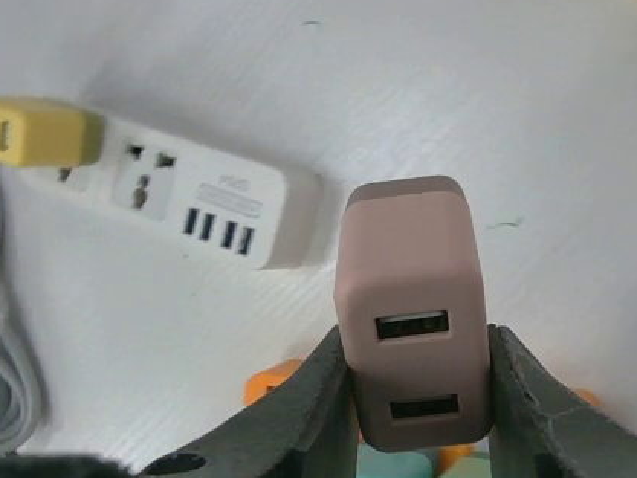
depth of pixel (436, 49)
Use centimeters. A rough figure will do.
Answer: 30
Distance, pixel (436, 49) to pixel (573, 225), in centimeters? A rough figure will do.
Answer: 10
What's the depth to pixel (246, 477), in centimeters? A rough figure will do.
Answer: 7
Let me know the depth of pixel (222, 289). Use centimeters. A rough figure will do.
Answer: 35
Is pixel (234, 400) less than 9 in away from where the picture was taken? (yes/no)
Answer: No
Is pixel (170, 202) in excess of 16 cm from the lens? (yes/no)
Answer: Yes
